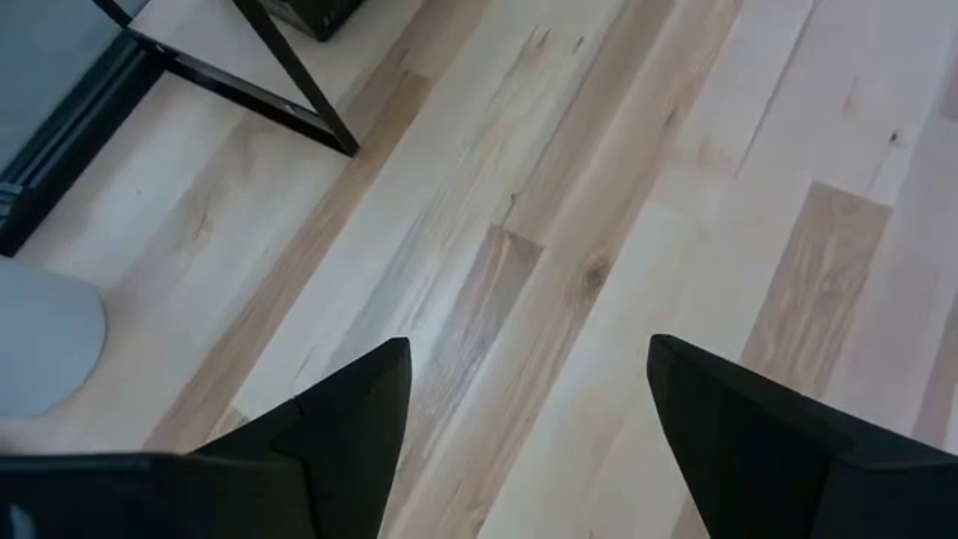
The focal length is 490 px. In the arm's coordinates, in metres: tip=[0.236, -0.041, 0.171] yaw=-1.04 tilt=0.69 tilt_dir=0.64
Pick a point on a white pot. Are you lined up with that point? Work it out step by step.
White pot: at (51, 307)
Going straight down, the gripper lands at: (532, 413)
Gap right in the picture: about -0.300 m
Gap up in the picture: about 0.065 m
Picture right, in the arm's axes = (cos(yaw), sin(yaw)) = (cos(-1.04), sin(-1.04)) = (0.506, -0.862)
Picture up, in the arm's axes = (-sin(yaw), cos(yaw)) = (0.862, 0.506)
Move = gap right * picture right + gap up * picture up = -0.300 * (0.506, -0.862) + 0.065 * (0.862, 0.506) = (-0.096, 0.291) m
Target = tip + move = (0.236, -0.041) + (-0.096, 0.291) = (0.140, 0.250) m
Distance to move = sqrt((-0.096)^2 + 0.291^2) = 0.306 m
Lined up (within 0.02 m)? 0.306 >= 0.02, so no
